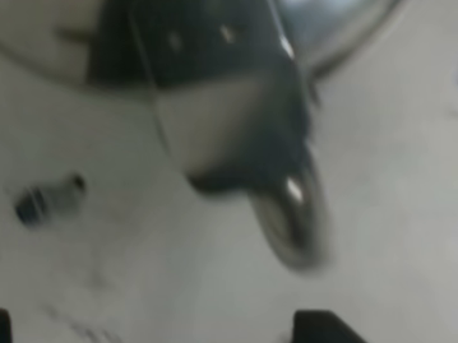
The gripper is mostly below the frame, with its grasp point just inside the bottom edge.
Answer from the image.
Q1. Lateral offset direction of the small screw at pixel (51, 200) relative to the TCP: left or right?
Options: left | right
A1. left

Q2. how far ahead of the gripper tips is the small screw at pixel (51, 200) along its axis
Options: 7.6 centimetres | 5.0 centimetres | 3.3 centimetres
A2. 7.6 centimetres

